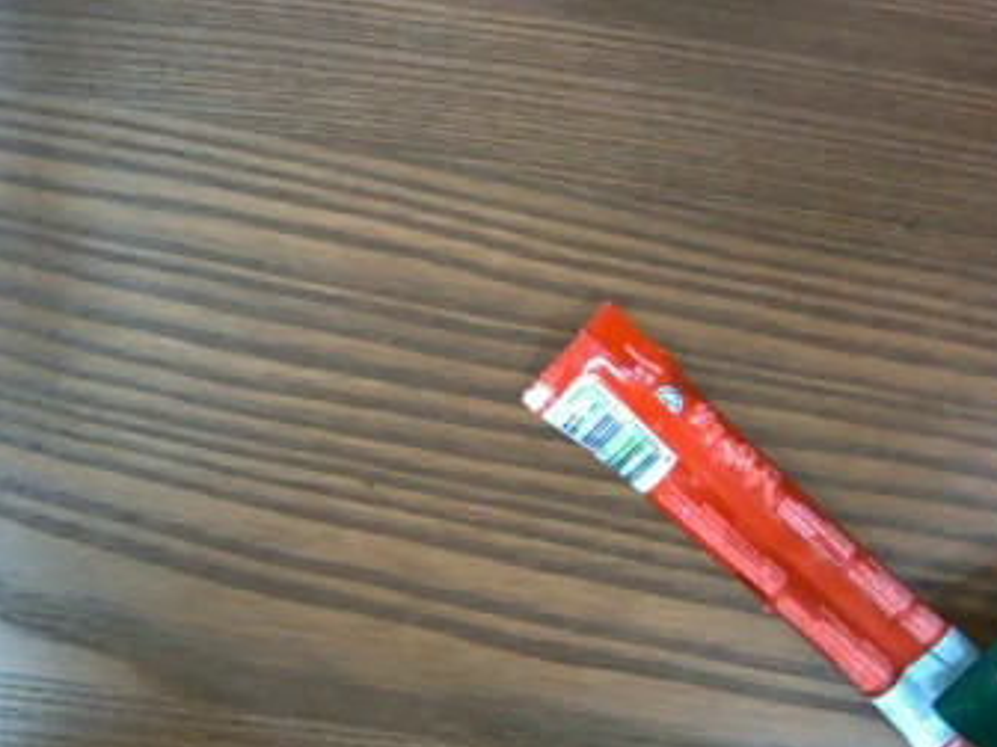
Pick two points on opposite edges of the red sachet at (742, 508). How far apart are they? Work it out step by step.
Actual span: about 13.1 cm
Opposite edges: (564, 350), (944, 687)
Span in the image = sqrt((944 - 564)^2 + (687 - 350)^2) = 508 px
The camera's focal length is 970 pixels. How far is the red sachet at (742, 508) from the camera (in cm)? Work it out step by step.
Distance from the camera = focal length * actual span / span in the image = 970 * 13.1 / 508 = 25.0 cm
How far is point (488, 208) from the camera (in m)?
0.24
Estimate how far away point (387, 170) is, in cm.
24.2
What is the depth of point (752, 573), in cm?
24.7
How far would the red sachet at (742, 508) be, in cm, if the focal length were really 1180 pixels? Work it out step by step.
Distance from the camera = focal length * actual span / span in the image = 1180 * 13.1 / 508 = 30.4 cm
